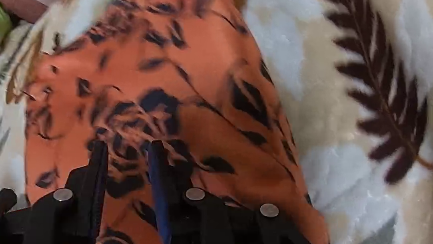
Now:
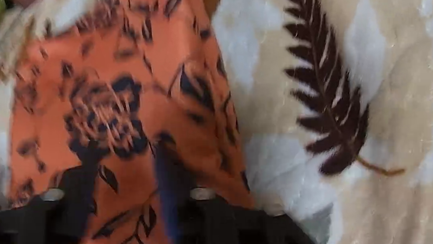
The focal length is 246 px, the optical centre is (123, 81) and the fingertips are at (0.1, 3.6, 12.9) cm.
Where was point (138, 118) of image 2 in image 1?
[179, 139]
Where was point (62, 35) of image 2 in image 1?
[73, 46]
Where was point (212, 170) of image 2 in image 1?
[279, 198]
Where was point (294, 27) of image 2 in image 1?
[337, 16]
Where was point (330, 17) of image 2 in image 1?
[375, 0]
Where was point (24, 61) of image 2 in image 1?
[34, 79]
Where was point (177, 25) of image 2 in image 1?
[214, 24]
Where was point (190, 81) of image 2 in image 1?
[242, 90]
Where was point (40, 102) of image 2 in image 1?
[56, 127]
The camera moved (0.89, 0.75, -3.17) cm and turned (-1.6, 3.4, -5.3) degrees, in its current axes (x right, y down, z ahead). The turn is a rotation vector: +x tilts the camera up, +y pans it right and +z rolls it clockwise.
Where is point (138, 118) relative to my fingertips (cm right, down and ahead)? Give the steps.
Match in image 1: (179, 139)
Lens distortion: too large to triangulate
Depth by eye: about 15.7 cm
Right of the camera = (x - centre x) * depth / focal length = (138 - 123) * 15.7 / 246 = 1.0 cm
Down from the camera = (y - centre y) * depth / focal length = (118 - 81) * 15.7 / 246 = 2.4 cm
From the fingertips = (right, down, depth) - fingertips = (1.0, 2.4, 15.7) - (0.1, 3.6, 12.9) = (0.9, -1.2, 2.8) cm
Between the fingers? no
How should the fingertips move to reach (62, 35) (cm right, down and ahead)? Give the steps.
Match in image 1: (73, 46)
Lens distortion: small
Corrected for the turn = (73, 46) rotated by (1.6, -3.4, 5.3) degrees = (61, 33)
Parallax in y = 33 - 35 = -2 px, too small to triangulate
Depth by eye: about 27.8 cm
Right of the camera: about -7.2 cm
Down from the camera: about -5.5 cm
From the fingertips = (right, down, depth) - fingertips = (-7.2, -5.5, 27.8) - (0.1, 3.6, 12.9) = (-7.3, -9.1, 14.9) cm
Between the fingers? no
